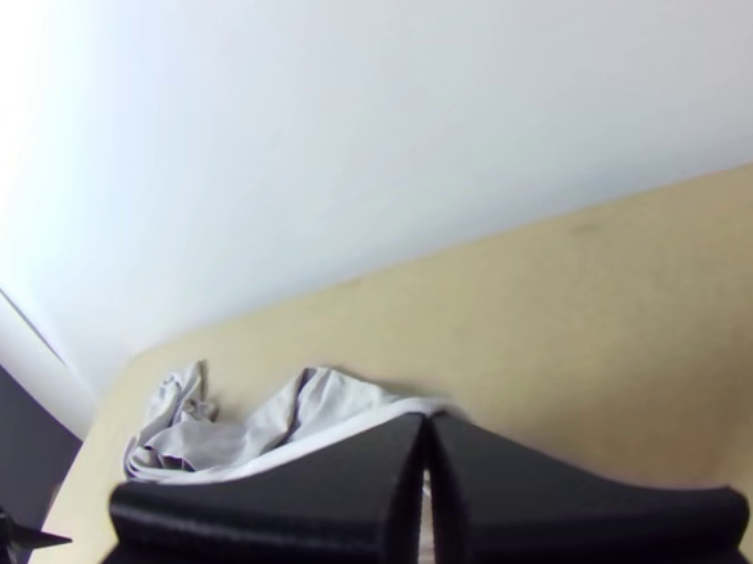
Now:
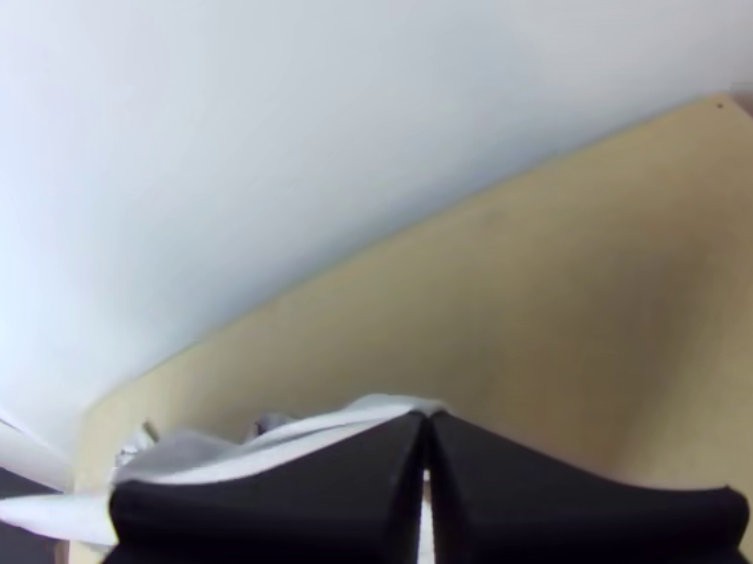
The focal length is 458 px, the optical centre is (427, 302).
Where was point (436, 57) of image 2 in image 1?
[559, 68]
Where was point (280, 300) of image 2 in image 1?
[365, 279]
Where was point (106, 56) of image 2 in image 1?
[266, 0]
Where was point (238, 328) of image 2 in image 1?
[315, 299]
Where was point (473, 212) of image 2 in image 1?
[571, 223]
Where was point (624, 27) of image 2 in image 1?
[730, 72]
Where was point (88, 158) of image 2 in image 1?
[222, 91]
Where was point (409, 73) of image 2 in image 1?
[533, 78]
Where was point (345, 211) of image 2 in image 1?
[449, 203]
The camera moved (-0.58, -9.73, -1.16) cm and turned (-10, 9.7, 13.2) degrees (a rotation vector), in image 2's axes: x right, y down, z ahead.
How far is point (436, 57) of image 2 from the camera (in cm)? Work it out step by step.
Match in image 1: (559, 68)
Lens distortion: too large to triangulate
Depth: about 38.7 cm
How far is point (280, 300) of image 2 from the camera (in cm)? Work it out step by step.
Match in image 1: (365, 279)
Lens distortion: small
Without the rotation = (365, 279) rotated by (10, -9.7, -13.2) degrees = (268, 220)
Disparity in y = 220 - 300 = -80 px
Pixels from centre = 220 - 302 = -82 px
Depth = (focal length * move down - pixels from centre * move ahead) / disparity = (458 * (-9.73) - (-82) * (-1.16)) / (-80) = (-4456.34 - 95.12) / (-80) = -4551.46 / (-80) = 56.9 cm
